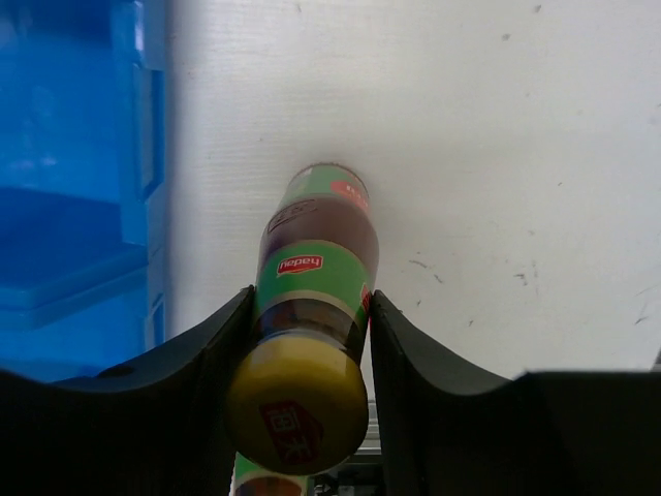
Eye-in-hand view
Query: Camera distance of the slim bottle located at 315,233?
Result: 15.4 cm.
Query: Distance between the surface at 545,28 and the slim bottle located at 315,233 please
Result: 21.1 cm.
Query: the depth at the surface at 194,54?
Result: 24.5 cm.
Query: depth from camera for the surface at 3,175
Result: 27.0 cm.
